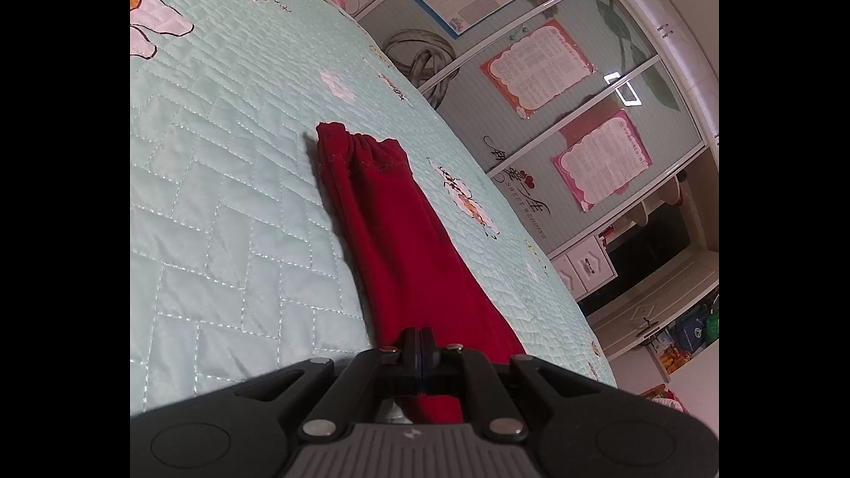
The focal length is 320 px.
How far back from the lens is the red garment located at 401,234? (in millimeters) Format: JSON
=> {"estimate_mm": 179}
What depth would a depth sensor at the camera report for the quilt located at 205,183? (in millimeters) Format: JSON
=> {"estimate_mm": 99}
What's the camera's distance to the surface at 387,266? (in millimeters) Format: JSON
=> {"estimate_mm": 160}
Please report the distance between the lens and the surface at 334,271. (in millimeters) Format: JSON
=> {"estimate_mm": 137}
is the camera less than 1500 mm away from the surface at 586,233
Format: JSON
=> {"estimate": false}
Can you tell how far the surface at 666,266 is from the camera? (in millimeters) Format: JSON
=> {"estimate_mm": 2668}
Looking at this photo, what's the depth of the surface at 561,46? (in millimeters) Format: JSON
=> {"estimate_mm": 1626}
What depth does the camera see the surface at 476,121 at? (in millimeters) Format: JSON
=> {"estimate_mm": 1897}
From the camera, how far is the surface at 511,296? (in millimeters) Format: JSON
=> {"estimate_mm": 372}
